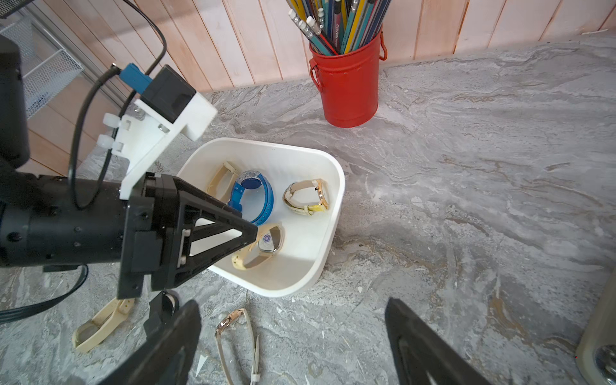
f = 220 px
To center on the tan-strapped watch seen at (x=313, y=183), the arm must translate right.
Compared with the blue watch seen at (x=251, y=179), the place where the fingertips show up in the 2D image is lower.
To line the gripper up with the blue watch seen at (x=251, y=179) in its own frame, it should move 2.7 inches to the left and 1.7 inches down.
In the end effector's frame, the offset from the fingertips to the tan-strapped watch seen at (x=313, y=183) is 0.9 inches to the right, 1.6 inches down and 8.5 inches forward.
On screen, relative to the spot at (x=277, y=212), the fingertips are lower.
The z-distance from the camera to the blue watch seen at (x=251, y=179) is 12.8 inches.
